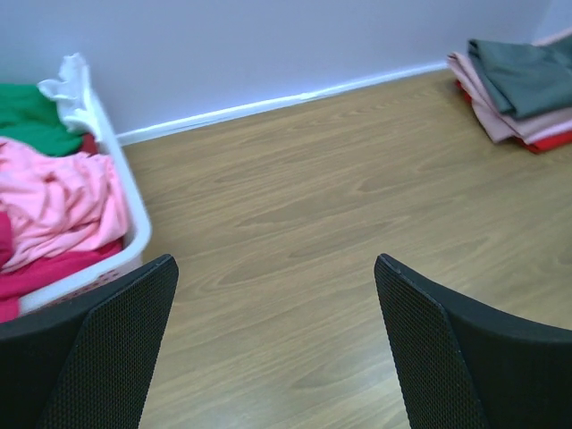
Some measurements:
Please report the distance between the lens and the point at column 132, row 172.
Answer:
I'd estimate 55.3 centimetres.
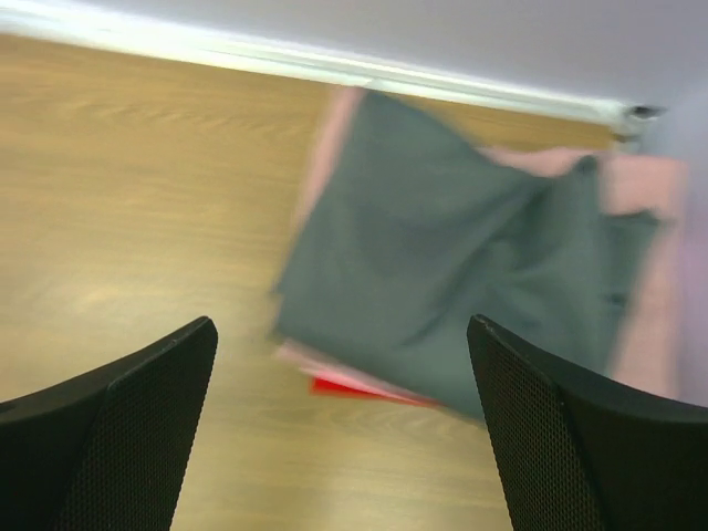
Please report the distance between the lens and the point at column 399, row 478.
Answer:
I'd estimate 35.2 centimetres.
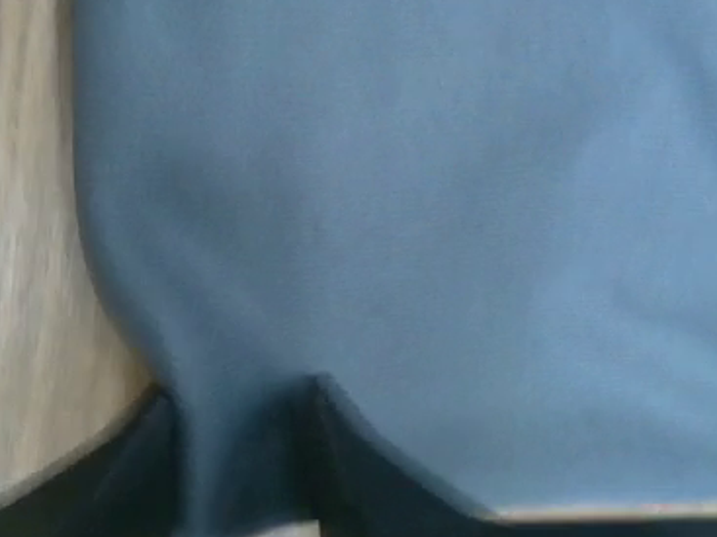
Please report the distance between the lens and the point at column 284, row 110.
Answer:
I'd estimate 14.0 centimetres.
